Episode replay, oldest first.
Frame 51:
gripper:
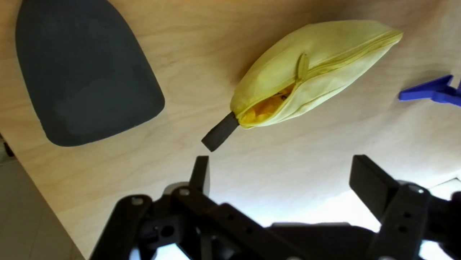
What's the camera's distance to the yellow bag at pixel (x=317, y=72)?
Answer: 25.7 cm.
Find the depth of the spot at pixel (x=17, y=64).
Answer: 20.8 cm.
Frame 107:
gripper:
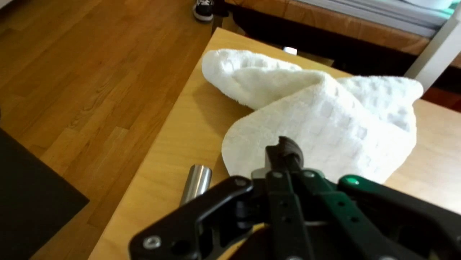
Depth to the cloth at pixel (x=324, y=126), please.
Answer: 23.1 cm.
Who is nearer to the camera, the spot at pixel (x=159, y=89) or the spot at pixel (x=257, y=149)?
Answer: The spot at pixel (x=257, y=149).
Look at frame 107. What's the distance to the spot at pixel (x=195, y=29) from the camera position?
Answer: 155.4 cm.
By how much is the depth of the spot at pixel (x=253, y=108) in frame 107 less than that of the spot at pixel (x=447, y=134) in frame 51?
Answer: 23.0 cm.
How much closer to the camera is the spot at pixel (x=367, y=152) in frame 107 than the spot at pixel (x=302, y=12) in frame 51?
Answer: 3.7 cm.
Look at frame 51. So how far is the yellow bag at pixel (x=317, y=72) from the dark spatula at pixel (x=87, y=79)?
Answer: 20.3 cm.
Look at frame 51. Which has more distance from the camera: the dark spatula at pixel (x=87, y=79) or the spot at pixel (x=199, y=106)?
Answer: The spot at pixel (x=199, y=106).
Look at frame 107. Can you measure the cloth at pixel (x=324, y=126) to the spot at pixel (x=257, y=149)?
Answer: 6.3 cm.
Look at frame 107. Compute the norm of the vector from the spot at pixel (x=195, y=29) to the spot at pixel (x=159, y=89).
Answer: 51.4 cm.
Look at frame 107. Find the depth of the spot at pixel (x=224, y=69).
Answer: 28.9 cm.
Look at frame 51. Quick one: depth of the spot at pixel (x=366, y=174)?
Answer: 14.1 cm.
